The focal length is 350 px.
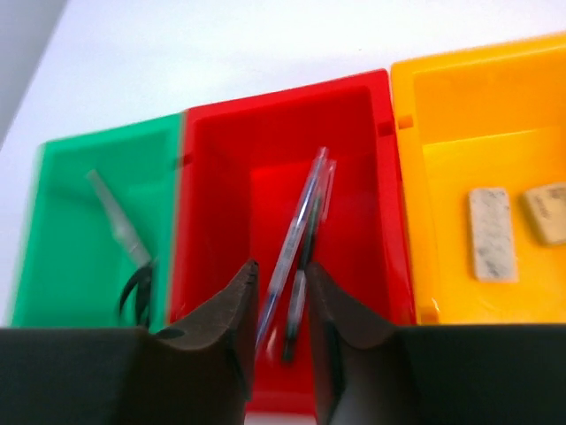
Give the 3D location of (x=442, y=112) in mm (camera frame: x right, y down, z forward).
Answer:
(88, -58, 196)

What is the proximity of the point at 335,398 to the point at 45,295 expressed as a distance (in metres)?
0.233

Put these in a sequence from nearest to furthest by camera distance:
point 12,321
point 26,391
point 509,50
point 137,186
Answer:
1. point 26,391
2. point 509,50
3. point 12,321
4. point 137,186

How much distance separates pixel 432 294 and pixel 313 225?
10.2 centimetres

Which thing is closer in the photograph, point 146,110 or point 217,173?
point 217,173

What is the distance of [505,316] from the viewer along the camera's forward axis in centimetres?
19.5

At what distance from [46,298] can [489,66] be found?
28.8 centimetres

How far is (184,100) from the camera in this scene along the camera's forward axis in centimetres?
31.5

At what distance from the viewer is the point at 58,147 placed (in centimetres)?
23.1

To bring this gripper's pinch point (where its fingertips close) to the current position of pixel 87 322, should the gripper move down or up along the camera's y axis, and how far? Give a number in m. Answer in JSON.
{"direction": "down", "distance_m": 0.055}

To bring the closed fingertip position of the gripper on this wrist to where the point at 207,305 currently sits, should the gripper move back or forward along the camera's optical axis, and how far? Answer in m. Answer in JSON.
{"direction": "back", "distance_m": 0.054}

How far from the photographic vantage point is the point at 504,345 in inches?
1.31

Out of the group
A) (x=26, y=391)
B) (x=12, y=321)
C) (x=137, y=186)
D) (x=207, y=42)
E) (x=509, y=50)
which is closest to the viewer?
(x=26, y=391)

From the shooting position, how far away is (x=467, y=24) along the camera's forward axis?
249mm

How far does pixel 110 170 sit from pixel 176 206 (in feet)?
0.339

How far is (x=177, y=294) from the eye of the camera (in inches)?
6.81

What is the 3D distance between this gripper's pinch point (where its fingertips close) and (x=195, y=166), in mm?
81

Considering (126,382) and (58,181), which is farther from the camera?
(58,181)

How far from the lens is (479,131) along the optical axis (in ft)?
0.705

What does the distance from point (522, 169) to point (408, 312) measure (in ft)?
0.451

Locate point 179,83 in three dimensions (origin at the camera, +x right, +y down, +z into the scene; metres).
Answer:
(-0.100, -0.122, 0.323)

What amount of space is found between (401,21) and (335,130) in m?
0.131

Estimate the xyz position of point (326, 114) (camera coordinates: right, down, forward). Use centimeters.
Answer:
(2.2, -5.6, 19.3)

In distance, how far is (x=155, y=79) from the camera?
335 mm

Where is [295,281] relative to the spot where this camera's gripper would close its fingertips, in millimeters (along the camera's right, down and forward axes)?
(8, 19, 77)

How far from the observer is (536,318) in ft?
0.625
